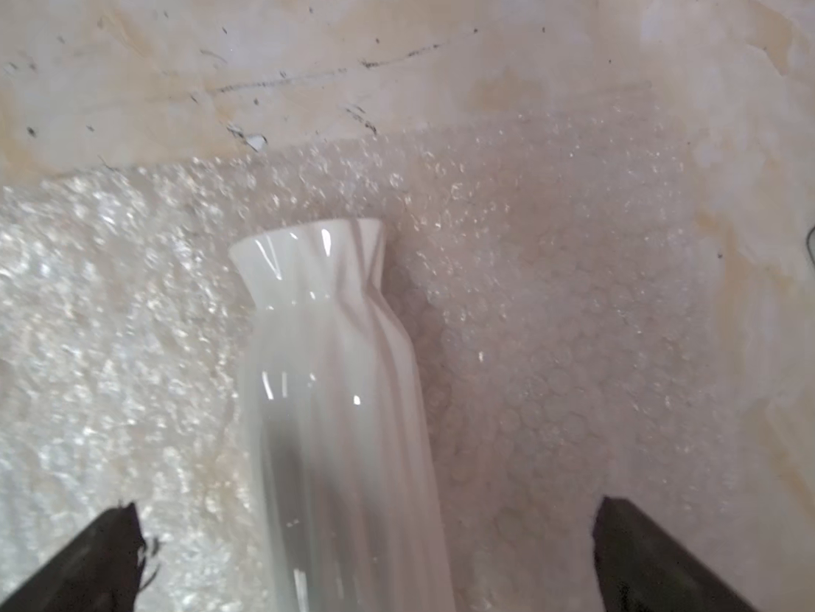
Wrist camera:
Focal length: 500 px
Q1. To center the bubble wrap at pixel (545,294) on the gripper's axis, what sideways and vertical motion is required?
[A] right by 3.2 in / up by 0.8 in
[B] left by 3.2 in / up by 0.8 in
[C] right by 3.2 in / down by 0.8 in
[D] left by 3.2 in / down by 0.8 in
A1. C

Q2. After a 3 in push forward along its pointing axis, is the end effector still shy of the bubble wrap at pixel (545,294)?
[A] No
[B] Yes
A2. B

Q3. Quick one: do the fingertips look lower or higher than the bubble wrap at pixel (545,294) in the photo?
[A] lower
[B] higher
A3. A

